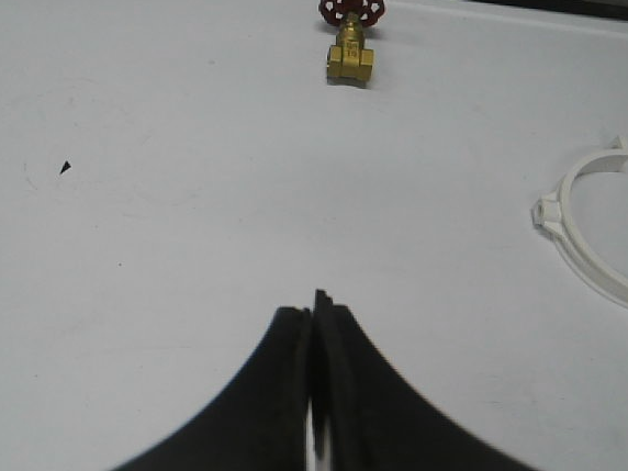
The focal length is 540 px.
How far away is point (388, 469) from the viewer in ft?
0.20

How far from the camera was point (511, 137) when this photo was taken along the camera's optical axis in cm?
41.9

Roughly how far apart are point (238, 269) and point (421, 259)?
0.390ft

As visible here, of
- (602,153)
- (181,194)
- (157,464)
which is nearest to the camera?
(157,464)

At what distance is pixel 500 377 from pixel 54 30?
40.6 centimetres

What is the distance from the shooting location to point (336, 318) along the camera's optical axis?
118 mm

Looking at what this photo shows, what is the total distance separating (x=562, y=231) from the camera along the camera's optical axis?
0.36 metres

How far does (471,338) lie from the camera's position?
332 mm

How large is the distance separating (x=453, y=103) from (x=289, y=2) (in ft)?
0.56

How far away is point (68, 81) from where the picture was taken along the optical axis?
39.2cm

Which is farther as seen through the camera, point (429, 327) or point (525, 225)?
point (525, 225)

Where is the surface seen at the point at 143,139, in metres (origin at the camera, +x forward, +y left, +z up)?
(0.375, 0.119, 0.067)

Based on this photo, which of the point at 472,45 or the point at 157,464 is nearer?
the point at 157,464

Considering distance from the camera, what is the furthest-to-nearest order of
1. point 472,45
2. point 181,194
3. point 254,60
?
point 472,45 → point 254,60 → point 181,194

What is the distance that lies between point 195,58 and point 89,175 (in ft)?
0.43

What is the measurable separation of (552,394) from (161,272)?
9.54 inches

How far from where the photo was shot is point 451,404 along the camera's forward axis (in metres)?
0.31

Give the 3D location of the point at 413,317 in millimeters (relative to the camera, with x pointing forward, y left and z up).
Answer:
(335, -61, -51)

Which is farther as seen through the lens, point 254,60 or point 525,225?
point 254,60

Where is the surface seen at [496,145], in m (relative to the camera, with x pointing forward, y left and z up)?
(0.413, -0.140, 0.069)

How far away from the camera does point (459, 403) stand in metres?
0.31

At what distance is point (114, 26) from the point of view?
426mm

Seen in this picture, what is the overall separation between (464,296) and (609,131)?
0.21 metres
